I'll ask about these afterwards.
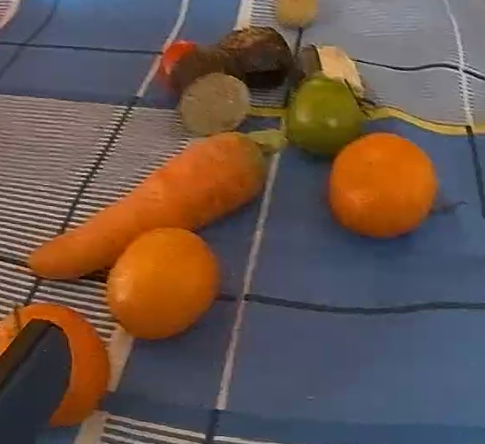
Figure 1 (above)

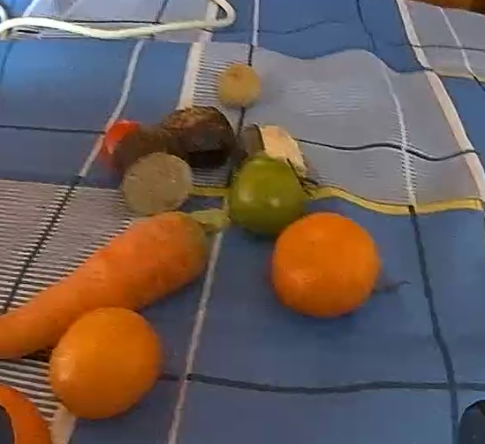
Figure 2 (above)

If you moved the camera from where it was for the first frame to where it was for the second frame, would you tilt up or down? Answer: up
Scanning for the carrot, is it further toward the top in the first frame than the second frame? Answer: yes
